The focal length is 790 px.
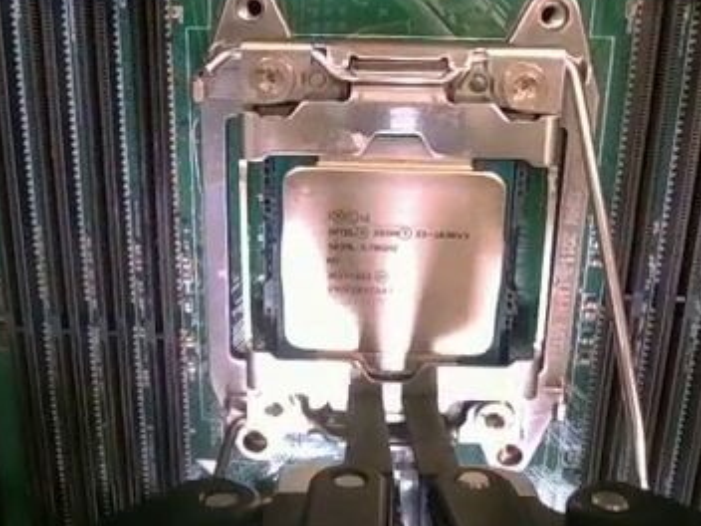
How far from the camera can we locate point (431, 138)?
0.144m

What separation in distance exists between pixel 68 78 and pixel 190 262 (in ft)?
0.143

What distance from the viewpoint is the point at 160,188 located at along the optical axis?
0.501 ft

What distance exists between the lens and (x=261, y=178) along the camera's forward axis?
0.491 feet

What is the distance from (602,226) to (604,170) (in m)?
0.011

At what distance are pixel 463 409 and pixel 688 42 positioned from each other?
3.30 inches

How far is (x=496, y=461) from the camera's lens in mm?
176

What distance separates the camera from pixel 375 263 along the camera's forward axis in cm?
15.3

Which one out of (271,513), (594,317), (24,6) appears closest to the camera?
(271,513)

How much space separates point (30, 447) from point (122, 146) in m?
0.077

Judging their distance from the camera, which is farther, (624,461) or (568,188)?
(624,461)

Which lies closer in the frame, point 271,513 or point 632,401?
point 271,513

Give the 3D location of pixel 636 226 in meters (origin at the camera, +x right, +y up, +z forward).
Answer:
(0.055, 0.007, 0.153)

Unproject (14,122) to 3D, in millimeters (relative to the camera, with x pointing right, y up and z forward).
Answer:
(-66, 27, 149)

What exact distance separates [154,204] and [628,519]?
3.99 inches

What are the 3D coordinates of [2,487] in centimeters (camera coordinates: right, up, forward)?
(-8.3, -5.3, 18.7)

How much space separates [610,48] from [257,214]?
0.073 metres

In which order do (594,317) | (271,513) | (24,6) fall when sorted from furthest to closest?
(594,317), (24,6), (271,513)

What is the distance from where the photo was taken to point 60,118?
14.8 cm

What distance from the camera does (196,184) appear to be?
0.155 meters

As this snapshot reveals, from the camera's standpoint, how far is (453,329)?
0.158 meters

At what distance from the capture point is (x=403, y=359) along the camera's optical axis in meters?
0.161
